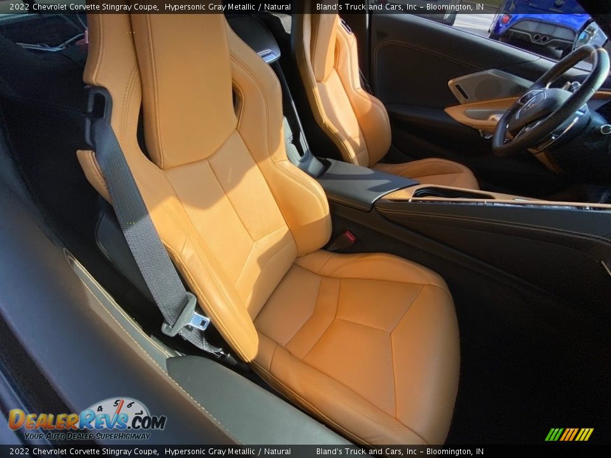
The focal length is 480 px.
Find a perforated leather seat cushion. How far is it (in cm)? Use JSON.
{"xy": [365, 345], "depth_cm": 100.5}
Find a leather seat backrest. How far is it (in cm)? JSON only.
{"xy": [208, 159], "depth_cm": 95.6}
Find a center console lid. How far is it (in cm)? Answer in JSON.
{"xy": [358, 184], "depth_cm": 126.6}
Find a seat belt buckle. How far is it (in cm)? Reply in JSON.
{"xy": [187, 319], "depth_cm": 80.9}
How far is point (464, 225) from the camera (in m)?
1.06
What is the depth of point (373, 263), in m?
1.16
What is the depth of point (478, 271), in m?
1.09
